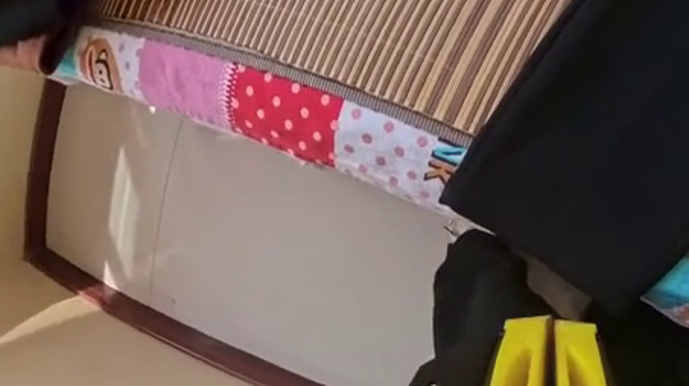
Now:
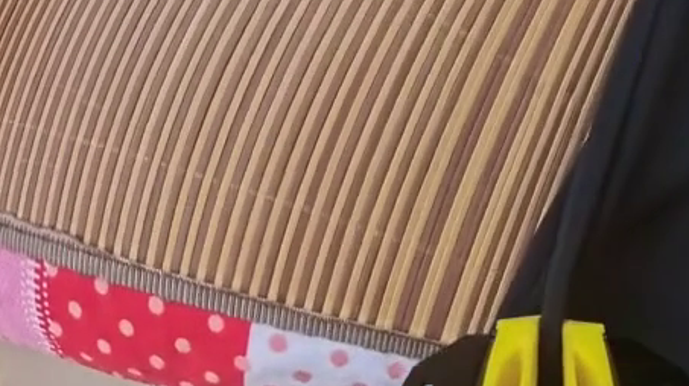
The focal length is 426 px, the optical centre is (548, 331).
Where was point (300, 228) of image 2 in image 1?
[379, 51]
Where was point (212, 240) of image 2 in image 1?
[332, 54]
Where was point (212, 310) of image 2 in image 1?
[325, 91]
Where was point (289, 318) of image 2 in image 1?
[365, 98]
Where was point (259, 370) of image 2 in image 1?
[343, 131]
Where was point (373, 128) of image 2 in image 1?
[425, 0]
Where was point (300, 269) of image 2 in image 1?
[375, 72]
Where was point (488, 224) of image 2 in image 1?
[492, 55]
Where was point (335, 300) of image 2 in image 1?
[393, 90]
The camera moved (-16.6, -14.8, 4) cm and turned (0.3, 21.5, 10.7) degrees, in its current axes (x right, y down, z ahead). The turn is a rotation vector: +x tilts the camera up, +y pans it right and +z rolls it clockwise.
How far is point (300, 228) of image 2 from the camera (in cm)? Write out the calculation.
Match in image 1: (379, 51)
Lens distortion: too large to triangulate
Estimated depth ≈ 18.0 cm
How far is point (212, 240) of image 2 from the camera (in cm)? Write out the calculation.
Match in image 1: (332, 54)
Lens distortion: too large to triangulate
Estimated depth ≈ 16.0 cm
